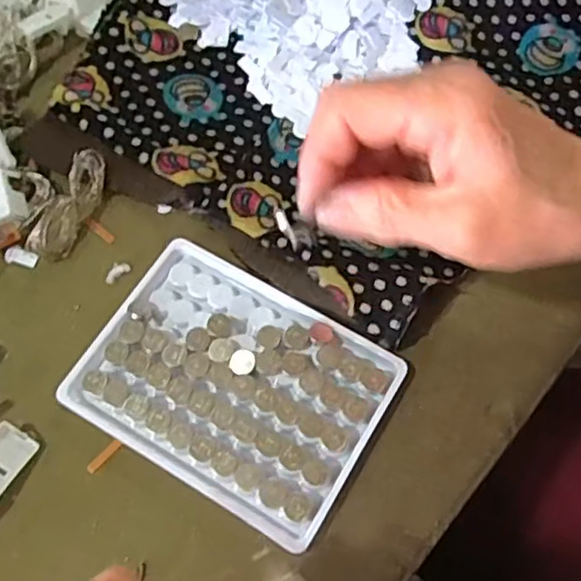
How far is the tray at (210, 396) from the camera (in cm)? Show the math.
Endpoints: (117, 308), (357, 463)
Physical span: about 12.8 cm
Apparent span = sqrt((357 - 117)^2 + (463 - 308)^2) = 286 px
Focal length: about 650 px
Distance = focal length * physical span / apparent span = 650 * 12.8 / 286 = 29.1 cm
